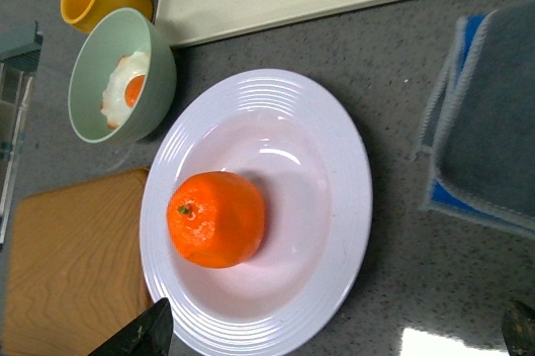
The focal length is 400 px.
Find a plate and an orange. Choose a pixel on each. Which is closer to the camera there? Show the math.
Plate: pixel (269, 126), depth ≈ 32.1 cm
Orange: pixel (215, 210), depth ≈ 28.1 cm
Comparison: 28.1 < 32.1
Closer to the camera: orange
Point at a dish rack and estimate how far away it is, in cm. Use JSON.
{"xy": [4, 71], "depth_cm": 71.2}
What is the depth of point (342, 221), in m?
0.26
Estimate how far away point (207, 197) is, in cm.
28.6
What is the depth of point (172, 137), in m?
0.36
